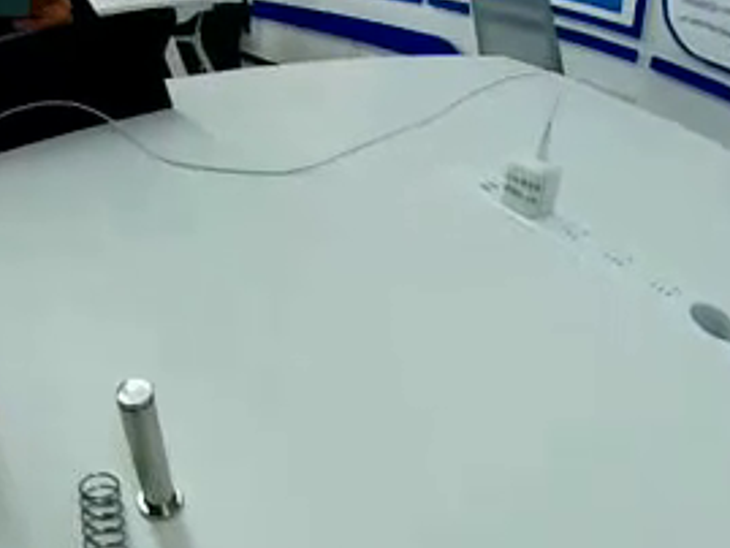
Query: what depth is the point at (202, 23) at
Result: roughly 214.5 centimetres
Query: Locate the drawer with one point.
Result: drawer not found
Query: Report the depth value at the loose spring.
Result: roughly 16.4 centimetres
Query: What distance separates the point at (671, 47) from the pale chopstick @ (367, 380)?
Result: not in the image
